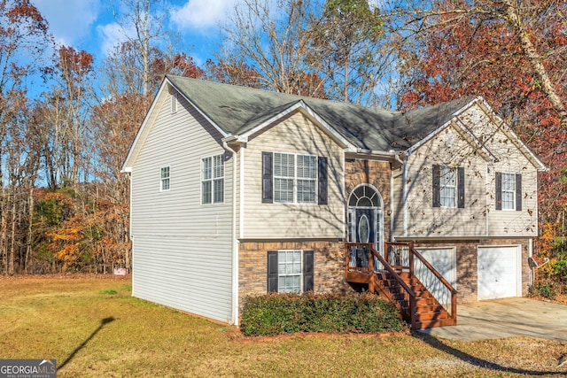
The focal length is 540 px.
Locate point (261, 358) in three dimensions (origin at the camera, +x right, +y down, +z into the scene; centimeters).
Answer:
(-45, 351, 1118)

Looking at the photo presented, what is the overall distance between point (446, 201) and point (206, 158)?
8.35 meters

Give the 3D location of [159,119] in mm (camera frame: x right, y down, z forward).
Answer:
(-4400, -2474, 19078)

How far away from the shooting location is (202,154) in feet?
53.9

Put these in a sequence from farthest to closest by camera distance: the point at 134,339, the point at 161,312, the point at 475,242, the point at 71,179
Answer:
the point at 71,179 → the point at 475,242 → the point at 161,312 → the point at 134,339

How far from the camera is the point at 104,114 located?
30.3 metres

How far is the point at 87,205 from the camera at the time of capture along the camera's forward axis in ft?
100

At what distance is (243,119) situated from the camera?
16188 millimetres

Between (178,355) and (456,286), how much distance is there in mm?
11635

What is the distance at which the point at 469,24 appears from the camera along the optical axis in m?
10.6

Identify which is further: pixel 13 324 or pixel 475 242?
pixel 475 242

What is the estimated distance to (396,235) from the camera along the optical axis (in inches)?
697

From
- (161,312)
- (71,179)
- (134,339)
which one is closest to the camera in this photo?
(134,339)

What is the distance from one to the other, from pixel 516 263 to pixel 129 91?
23944 mm

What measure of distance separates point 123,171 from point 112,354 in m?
10.4

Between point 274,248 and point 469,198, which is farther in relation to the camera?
point 469,198

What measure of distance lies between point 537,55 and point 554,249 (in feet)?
62.3

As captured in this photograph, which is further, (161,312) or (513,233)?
(513,233)

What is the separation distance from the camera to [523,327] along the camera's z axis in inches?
607

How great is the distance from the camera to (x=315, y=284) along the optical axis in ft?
51.4

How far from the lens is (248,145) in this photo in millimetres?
14555

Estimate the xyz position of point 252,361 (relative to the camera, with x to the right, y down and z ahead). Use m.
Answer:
(-0.62, 3.50, 10.94)

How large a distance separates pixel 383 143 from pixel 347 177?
2.26m
